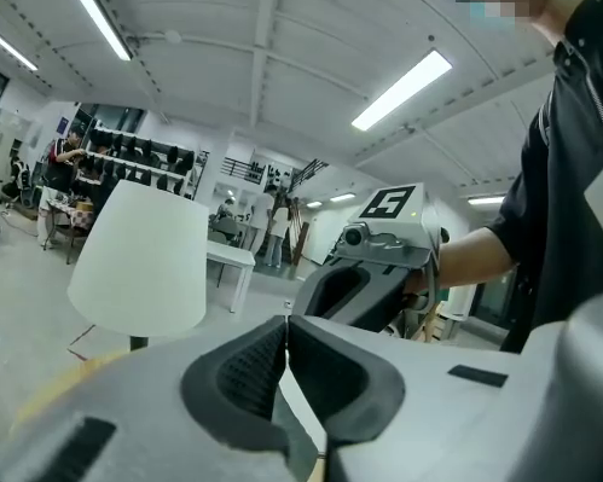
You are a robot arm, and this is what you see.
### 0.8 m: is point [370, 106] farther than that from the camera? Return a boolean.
True

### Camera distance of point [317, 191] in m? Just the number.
5.50

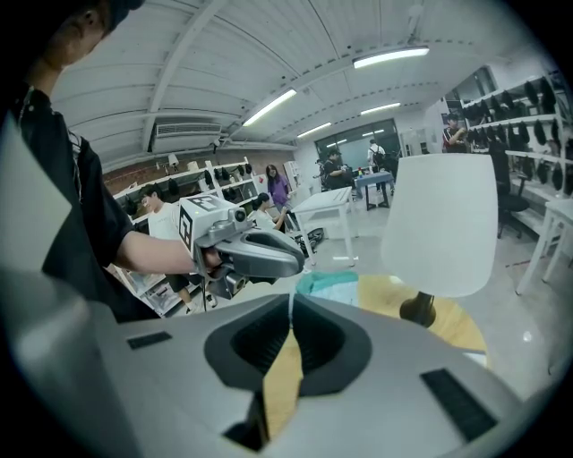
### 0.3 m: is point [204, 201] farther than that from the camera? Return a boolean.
False

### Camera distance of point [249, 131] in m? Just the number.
3.36

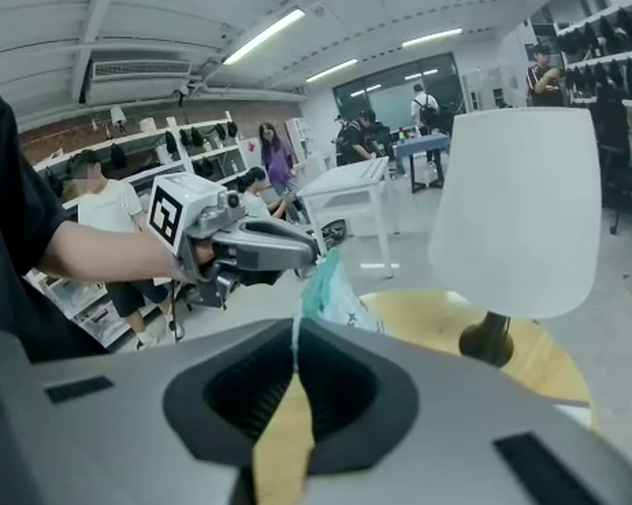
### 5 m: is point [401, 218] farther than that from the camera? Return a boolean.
False

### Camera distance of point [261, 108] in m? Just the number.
4.06

